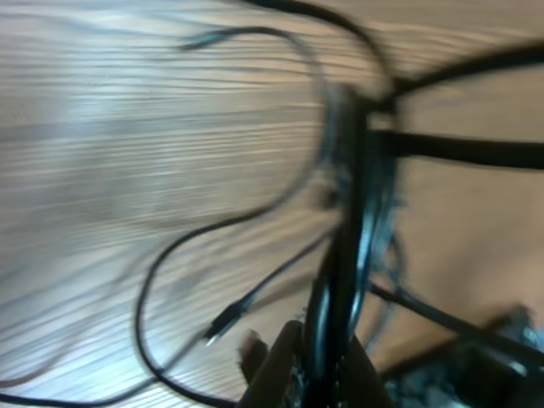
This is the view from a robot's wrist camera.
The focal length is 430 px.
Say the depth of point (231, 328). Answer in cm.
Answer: 38.8 centimeters.
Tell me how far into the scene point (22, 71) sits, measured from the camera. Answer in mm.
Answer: 289 millimeters.
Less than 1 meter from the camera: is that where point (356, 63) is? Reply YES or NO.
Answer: YES.
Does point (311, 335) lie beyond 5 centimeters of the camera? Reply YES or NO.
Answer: YES.
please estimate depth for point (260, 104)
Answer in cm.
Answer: 35.9 centimeters.
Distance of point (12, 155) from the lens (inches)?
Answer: 11.7 inches.
